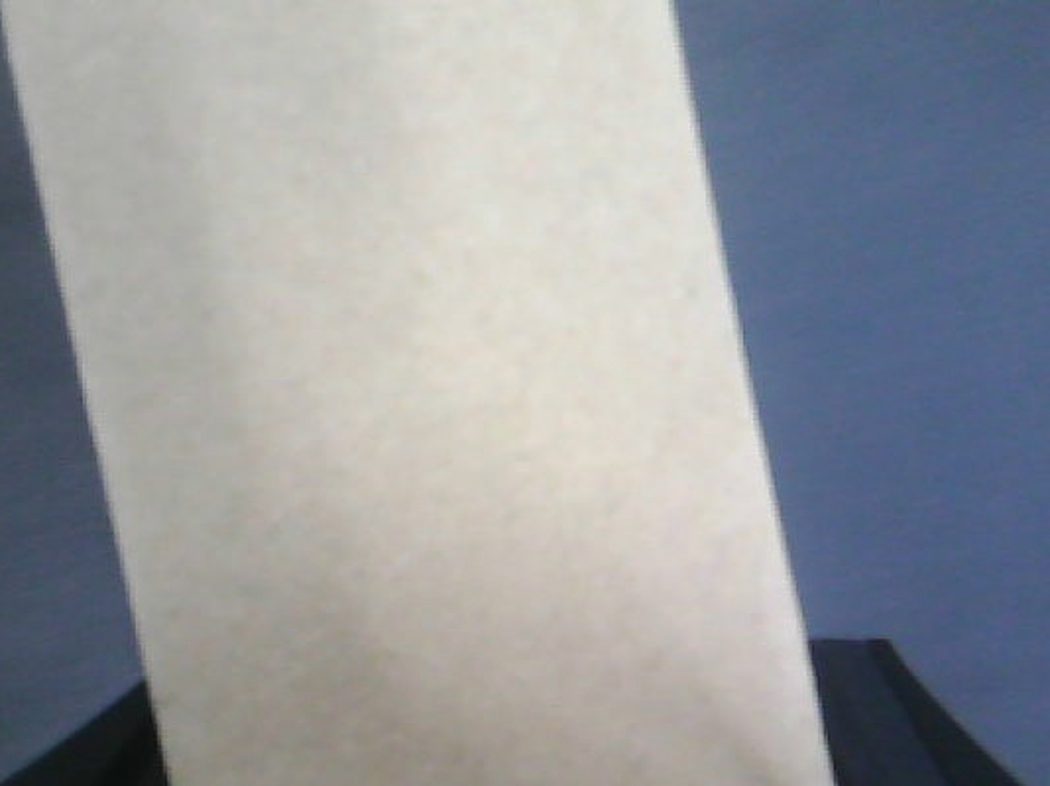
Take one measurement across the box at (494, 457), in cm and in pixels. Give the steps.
Actual size ≈ 5.4 cm
Edges: (116, 537), (751, 403)
Size in pixels = √((751 - 116)² + (537 - 403)²) = 649 px
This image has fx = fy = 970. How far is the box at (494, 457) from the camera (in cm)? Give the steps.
Depth = focal length · actual size / size in pixels = 970 · 5.4 / 649 = 8.1 cm
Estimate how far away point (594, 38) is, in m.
0.08
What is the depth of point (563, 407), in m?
0.08
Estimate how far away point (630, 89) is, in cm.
8.2
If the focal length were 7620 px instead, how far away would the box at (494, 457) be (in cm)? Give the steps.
Depth = focal length · actual size / size in pixels = 7620 · 5.4 / 649 = 63.4 cm
